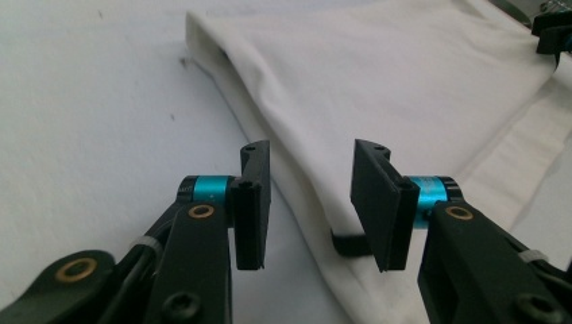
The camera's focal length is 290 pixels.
Camera distance of point x=447, y=51, in metres? Answer in JSON.
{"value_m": 0.282}
distance from camera to the folded cloth at x=417, y=87, in metres? Answer in JSON.
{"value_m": 0.229}
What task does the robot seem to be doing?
Folding a cloth
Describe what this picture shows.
A black robot gripper with two fingers and blue metallic parts is held over a folded white cloth on a white surface, with part of another black device at the upper right.
What's the 3D distance the folded cloth at x=417, y=87 to point x=447, y=51, in metres? Answer in JSON.
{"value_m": 0.089}
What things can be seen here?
A white cloth, a white surface, a black gripper with blue parts, and part of another black device at the upper right.
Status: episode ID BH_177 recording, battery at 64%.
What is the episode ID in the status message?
The episode ID is BH_177.
